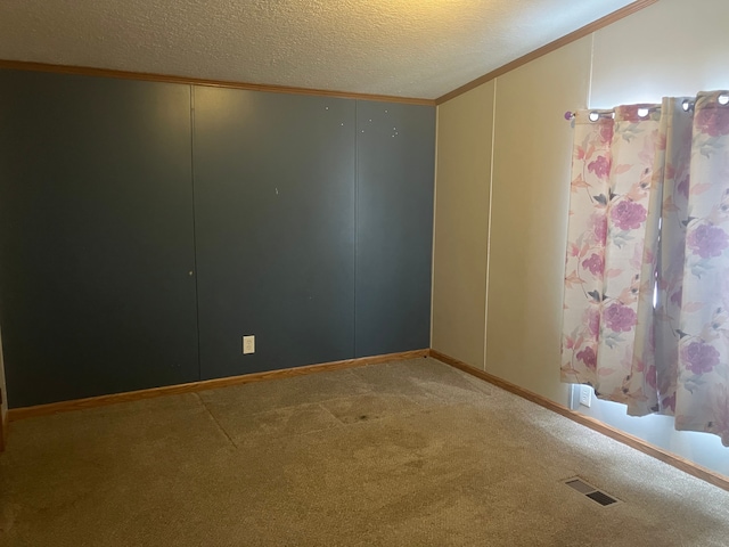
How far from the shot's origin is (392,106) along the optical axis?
157 inches

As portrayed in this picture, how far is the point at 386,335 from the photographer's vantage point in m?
4.21

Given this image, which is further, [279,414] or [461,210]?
[461,210]

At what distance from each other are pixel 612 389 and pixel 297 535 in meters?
1.73

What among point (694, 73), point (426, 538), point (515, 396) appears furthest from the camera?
point (515, 396)

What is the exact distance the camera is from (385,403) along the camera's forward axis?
10.9 ft

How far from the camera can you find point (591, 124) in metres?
2.77

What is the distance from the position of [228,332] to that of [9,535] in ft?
5.86

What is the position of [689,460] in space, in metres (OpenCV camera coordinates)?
(1.53, 0.88, 2.50)

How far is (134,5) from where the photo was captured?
240cm

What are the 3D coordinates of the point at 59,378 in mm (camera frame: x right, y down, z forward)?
(-1828, 632, 3180)

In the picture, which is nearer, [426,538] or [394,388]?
[426,538]

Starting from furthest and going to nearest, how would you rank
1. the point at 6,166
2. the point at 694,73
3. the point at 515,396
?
the point at 515,396
the point at 6,166
the point at 694,73

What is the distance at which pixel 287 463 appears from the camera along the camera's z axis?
2.55 metres

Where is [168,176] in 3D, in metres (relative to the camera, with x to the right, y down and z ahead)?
(-1.23, -0.61, 3.33)

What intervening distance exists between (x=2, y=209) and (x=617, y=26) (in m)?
3.46

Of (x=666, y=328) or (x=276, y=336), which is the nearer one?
(x=666, y=328)

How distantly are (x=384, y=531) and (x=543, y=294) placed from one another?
1.83 metres

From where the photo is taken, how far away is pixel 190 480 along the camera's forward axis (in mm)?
2393

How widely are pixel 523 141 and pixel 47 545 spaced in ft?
10.4

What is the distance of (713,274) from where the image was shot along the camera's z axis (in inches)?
89.9

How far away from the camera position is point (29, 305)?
10.1 ft

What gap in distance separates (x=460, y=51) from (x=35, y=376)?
318 centimetres
